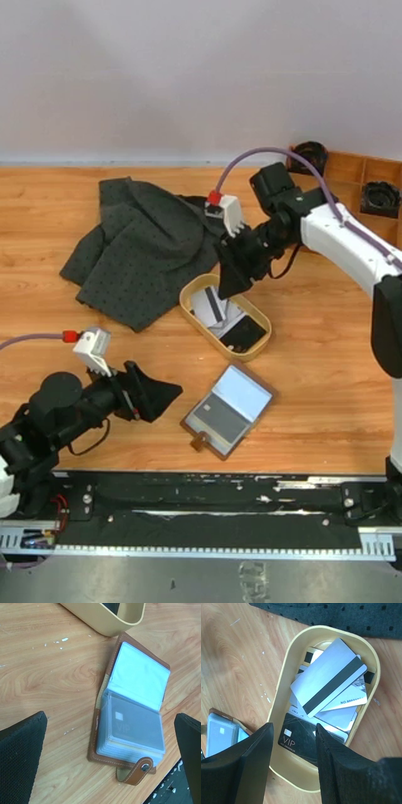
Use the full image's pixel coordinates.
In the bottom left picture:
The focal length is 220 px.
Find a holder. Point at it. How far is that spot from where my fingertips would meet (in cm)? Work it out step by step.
Where the fingertips would meet: at (111, 716), depth ≈ 14.9 cm
Holder: at (110, 717), depth ≈ 23.6 cm
Forward = object depth - fingertip depth = 23.6 - 14.9 = 8.7 cm
Right of the fingertips ≈ -0.1 cm
Down from the fingertips ≈ 1.2 cm
Total distance = sqrt(forward^2 + right^2 + down^2) = sqrt(8.7^2 + (-0.1)^2 + 1.2^2) = 8.8 cm
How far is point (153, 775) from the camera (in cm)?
28.2
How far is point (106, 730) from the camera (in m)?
0.230
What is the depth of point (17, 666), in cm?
20.3
